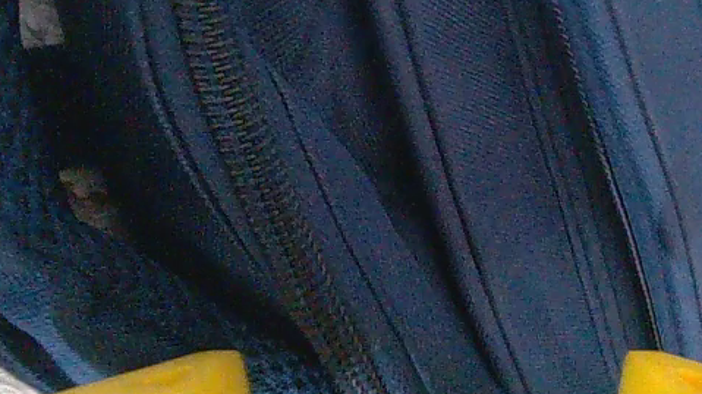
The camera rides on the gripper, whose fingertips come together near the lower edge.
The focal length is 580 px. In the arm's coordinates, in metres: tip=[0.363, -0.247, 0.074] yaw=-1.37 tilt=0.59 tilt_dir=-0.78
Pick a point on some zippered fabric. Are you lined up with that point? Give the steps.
Zippered fabric: pixel (431, 257)
Where the gripper would land: (403, 358)
Offset right in the picture ≈ 0.012 m
Offset up in the picture ≈ 0.014 m
Picture right, in the arm's axes = (cos(yaw), sin(yaw)) = (cos(-1.37), sin(-1.37)) = (0.199, -0.980)
Picture up, in the arm's axes = (-sin(yaw), cos(yaw)) = (0.980, 0.199)
Move = offset right × picture right + offset up × picture up = 0.012 × (0.199, -0.980) + 0.014 × (0.980, 0.199) = (0.016, -0.009) m
Goal = tip + move = (0.363, -0.247) + (0.016, -0.009) = (0.379, -0.256) m
Distance to move = √(0.016² + (-0.009)²) = 0.018 m
Lined up (within 0.02 m)? 0.018 < 0.02, so yes
